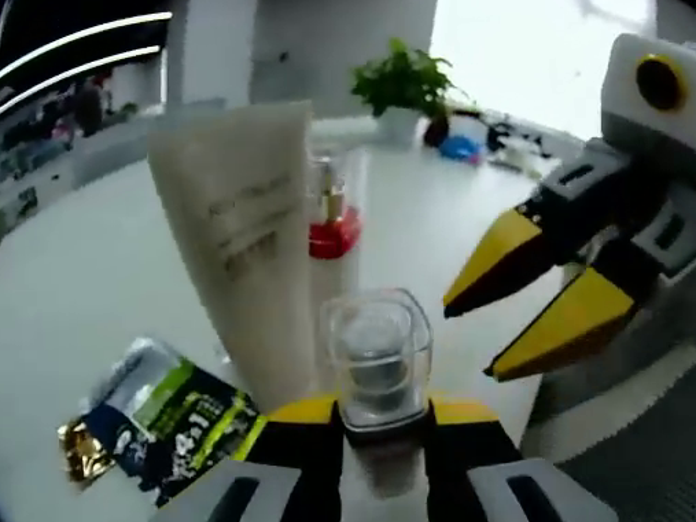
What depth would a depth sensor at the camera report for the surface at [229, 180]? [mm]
77 millimeters

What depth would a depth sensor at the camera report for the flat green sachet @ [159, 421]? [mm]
158 millimeters

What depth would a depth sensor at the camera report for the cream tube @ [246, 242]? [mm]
88 millimeters

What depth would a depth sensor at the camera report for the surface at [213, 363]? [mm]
212 millimeters

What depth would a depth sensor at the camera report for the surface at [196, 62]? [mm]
1781 millimeters

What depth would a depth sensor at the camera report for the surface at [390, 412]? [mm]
77 millimeters

